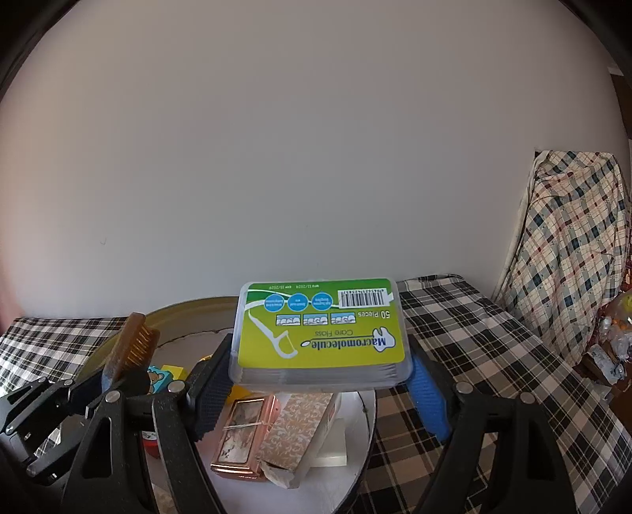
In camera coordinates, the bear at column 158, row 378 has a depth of 14.9 cm.
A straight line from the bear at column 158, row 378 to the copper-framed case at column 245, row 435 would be 8.2 cm long.
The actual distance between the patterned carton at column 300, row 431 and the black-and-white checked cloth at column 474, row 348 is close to 24.5 cm.
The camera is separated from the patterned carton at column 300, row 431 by 11.2 cm.
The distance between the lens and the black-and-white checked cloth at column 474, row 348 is 24.6 cm.
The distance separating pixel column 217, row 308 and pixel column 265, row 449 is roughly 18.9 cm.
